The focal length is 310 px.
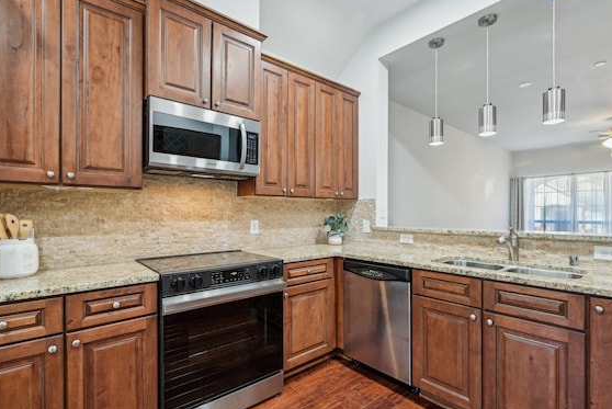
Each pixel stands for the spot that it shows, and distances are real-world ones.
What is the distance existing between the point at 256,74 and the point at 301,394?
2345mm

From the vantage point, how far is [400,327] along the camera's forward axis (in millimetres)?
2159

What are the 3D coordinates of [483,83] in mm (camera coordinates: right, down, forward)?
(2244, -1523, 3875)

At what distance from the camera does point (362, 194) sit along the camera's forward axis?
10.6 ft

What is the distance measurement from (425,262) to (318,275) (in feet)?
2.70

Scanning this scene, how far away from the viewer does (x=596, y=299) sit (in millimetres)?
1412

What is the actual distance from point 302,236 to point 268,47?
73.7 inches

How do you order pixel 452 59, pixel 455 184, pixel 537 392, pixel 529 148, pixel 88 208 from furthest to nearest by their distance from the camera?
1. pixel 529 148
2. pixel 455 184
3. pixel 452 59
4. pixel 88 208
5. pixel 537 392

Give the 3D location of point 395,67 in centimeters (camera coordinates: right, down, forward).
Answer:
(97, -149, 333)

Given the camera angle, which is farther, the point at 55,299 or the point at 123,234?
the point at 123,234

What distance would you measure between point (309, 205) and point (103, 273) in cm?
197

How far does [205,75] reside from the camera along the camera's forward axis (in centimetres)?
205

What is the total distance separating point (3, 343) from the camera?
127 cm

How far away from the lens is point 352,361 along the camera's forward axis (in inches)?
102

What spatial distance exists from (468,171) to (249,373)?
5.97 metres

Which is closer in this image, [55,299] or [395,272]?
[55,299]

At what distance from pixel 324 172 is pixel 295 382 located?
1.78 metres

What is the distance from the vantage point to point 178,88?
1.95 m

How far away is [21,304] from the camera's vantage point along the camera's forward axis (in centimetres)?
131

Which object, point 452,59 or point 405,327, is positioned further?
point 452,59

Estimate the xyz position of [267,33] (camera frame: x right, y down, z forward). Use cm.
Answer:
(-36, -159, 287)

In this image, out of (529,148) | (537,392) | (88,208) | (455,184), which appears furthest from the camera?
(529,148)

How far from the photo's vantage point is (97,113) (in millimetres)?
1732
